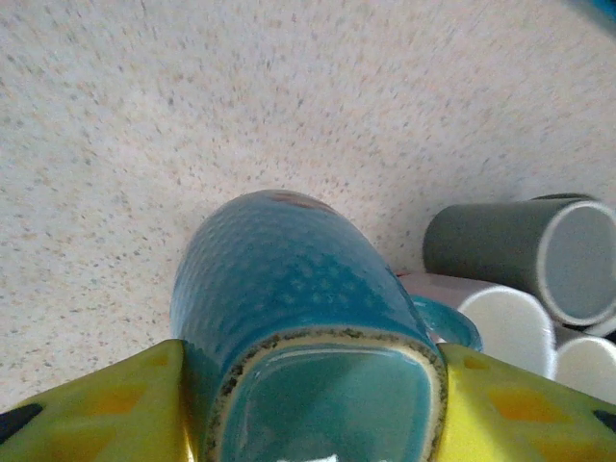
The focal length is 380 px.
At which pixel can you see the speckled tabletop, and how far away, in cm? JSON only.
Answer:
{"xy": [144, 115], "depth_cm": 26.1}

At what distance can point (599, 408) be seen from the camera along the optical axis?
63 millimetres

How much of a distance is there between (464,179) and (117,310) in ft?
0.977

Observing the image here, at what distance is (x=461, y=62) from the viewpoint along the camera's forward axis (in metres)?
0.330

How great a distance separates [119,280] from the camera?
25.8 centimetres

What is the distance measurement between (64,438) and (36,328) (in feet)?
0.776

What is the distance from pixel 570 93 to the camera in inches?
14.31

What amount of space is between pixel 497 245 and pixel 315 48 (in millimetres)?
199

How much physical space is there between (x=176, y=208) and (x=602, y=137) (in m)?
0.414

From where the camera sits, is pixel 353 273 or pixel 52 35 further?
pixel 52 35

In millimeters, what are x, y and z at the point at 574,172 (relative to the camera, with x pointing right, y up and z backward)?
(263, 57, -366)

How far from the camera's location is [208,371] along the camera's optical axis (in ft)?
0.245

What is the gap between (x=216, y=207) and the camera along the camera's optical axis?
27.4 centimetres

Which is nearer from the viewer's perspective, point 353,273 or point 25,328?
point 353,273

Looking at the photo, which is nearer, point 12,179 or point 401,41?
point 12,179

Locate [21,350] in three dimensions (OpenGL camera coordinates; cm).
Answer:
(-18.7, -7.9, -24.2)

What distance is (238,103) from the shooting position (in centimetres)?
27.8

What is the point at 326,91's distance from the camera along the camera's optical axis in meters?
0.296
